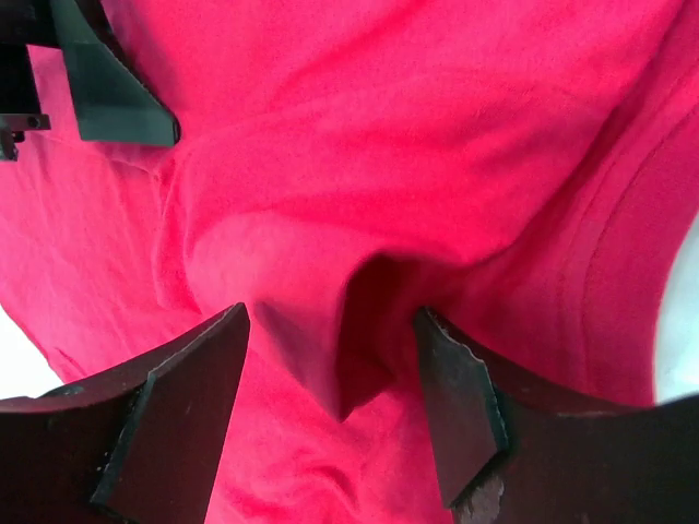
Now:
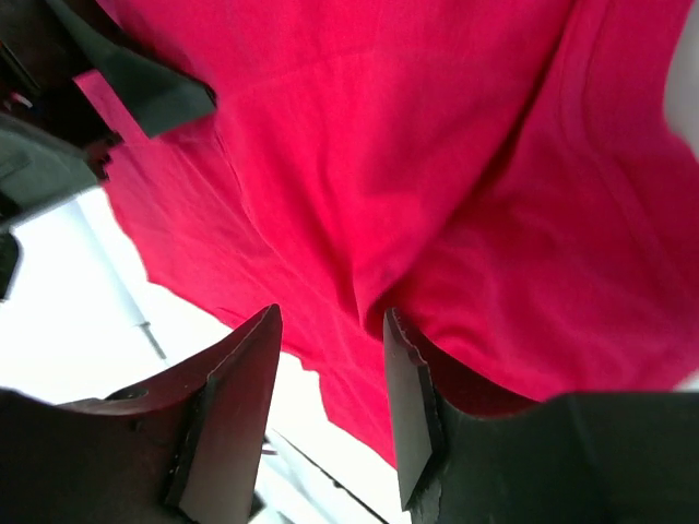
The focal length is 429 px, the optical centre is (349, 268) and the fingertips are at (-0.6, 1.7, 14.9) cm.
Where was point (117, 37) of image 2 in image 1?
[102, 32]
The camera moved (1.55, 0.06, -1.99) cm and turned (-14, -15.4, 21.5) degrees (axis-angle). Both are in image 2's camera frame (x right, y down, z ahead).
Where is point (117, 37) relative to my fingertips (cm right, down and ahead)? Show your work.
Match in image 1: (102, 32)
Lens distortion: small, but the point shifts too little to triangulate reliably
Depth ≈ 24.8 cm
Right of the camera ≈ -13.6 cm
Down from the camera ≈ -13.6 cm
From the fingertips = (right, down, depth) - fingertips = (-13.6, -13.6, 24.8) - (-0.6, 1.7, 14.9) = (-13.0, -15.3, 9.9) cm
Between the fingers? no
